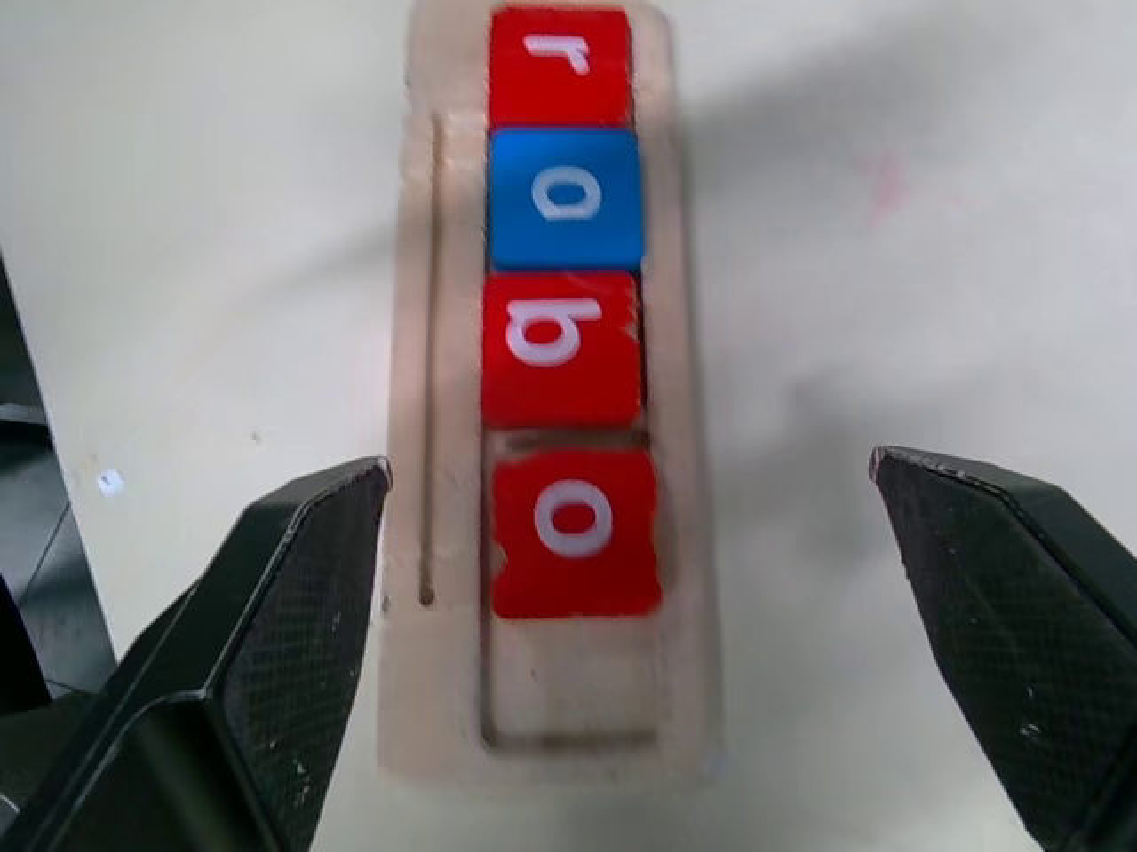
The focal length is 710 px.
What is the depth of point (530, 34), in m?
0.159
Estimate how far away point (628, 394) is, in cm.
13.8
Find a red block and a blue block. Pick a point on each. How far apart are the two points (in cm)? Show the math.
Red block: at (574, 510), depth ≈ 13.2 cm
Blue block: at (565, 208), depth ≈ 14.6 cm
Offset in the image plane ≈ 6.1 cm
Depth offset = 14.6 - 13.2 = 1.4 cm
Distance = √(offset in the image plane² + depth offset²) = √(6.1² + 1.4²) = 6.3 cm
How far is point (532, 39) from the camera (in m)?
0.158
